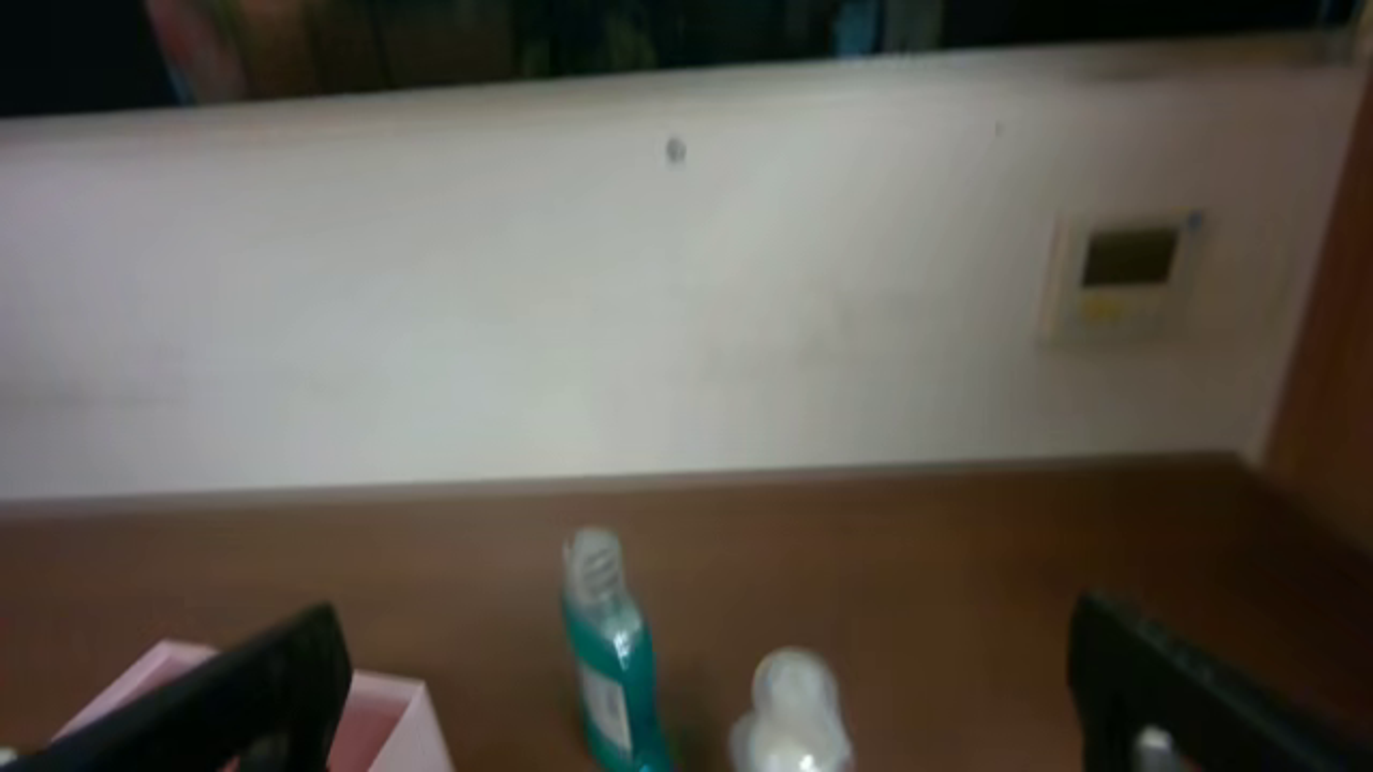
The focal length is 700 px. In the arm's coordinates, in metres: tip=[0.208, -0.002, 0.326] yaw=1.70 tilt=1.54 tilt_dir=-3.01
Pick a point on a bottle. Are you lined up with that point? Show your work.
Bottle: at (608, 629)
Going straight down, the gripper lands: below the image
Gap right in the image ≈ -0.052 m
Gap up in the image ≈ 0.205 m
Image right, in the arm's axes = (cos(yaw), sin(yaw)) = (cos(1.70), sin(1.70)) = (-0.129, 0.992)
Image up, in the arm's axes = (-sin(yaw), cos(yaw)) = (-0.992, -0.129)
Move = gap right × image right + gap up × image up = -0.052 × (-0.129, 0.992) + 0.205 × (-0.992, -0.129) = (-0.197, -0.078) m
Goal = tip + move = (0.208, -0.002) + (-0.197, -0.078) = (0.011, -0.080) m
Length of the move = √((-0.197)² + (-0.078)²) = 0.212 m
Lined up (within 0.02 m)? 0.212 ≥ 0.02, so no
